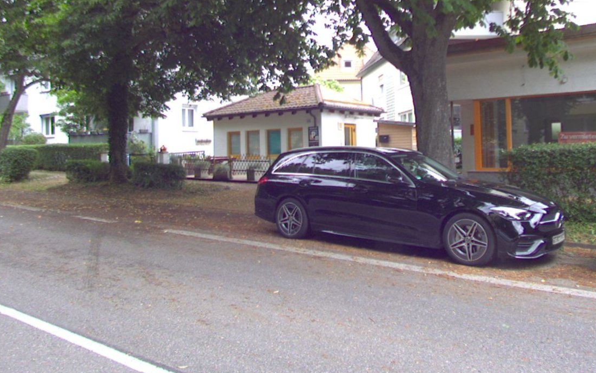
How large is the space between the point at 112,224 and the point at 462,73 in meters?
10.1

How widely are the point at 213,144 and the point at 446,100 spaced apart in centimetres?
2123

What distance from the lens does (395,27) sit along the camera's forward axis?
13331 millimetres

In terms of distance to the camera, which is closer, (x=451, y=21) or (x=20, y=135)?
(x=451, y=21)

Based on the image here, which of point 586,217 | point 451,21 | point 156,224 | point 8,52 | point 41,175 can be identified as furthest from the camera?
point 41,175

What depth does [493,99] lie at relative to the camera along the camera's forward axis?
14.5 metres

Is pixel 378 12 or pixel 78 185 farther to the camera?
pixel 78 185

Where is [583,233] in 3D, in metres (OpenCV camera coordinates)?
(4.23, 0.66, 8.14)

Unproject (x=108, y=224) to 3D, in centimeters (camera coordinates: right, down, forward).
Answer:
(-355, 67, 1017)

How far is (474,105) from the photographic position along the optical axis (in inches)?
581

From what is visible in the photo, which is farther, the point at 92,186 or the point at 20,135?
the point at 20,135

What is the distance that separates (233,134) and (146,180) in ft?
28.6

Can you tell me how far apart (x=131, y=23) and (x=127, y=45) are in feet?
7.52

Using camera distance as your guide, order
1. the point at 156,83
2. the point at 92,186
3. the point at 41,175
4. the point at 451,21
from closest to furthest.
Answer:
the point at 451,21
the point at 92,186
the point at 156,83
the point at 41,175

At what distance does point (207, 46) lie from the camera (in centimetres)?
1631

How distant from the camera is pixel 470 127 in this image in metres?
16.5

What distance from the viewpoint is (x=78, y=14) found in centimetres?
1240

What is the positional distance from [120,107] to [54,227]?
7.39 m

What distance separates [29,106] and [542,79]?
32.0 metres

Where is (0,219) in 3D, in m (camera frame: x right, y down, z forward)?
(-6.06, 0.64, 11.00)

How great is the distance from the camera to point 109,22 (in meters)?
11.9

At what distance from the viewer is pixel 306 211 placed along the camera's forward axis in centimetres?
837

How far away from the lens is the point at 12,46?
13.6m
